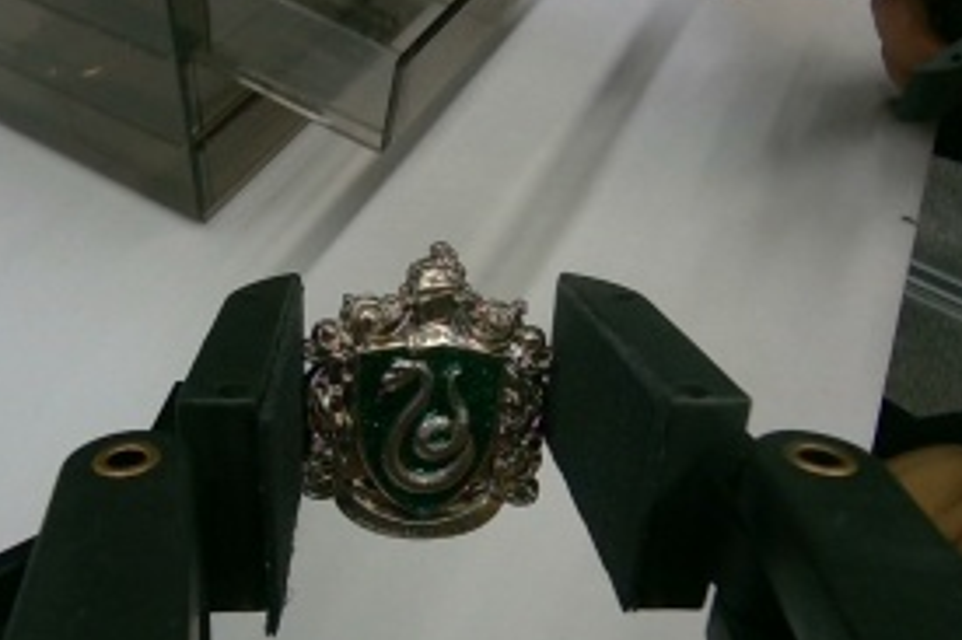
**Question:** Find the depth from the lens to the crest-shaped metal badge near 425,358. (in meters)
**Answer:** It's roughly 0.091 m from the lens.

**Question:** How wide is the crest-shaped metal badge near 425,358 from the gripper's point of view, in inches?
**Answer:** 1.2 in wide.

